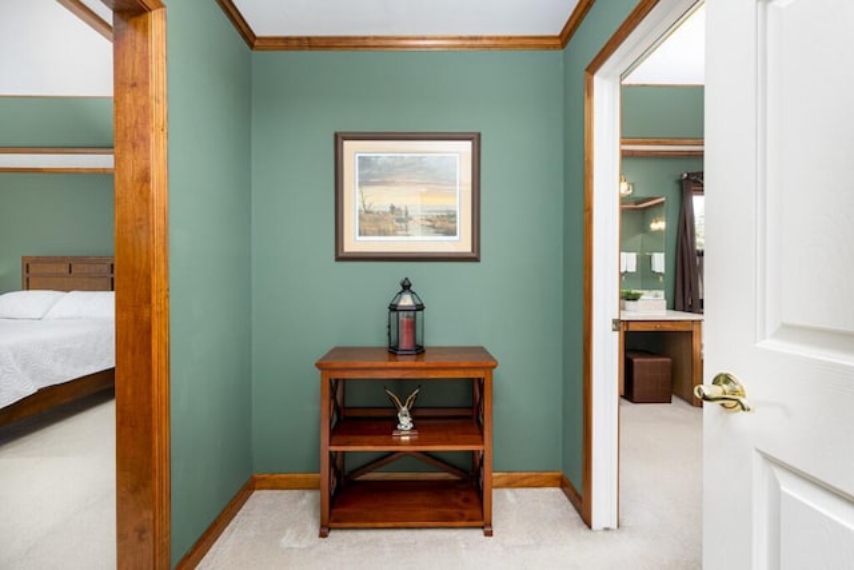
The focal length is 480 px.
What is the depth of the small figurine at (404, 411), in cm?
239.3
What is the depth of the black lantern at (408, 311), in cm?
241.8
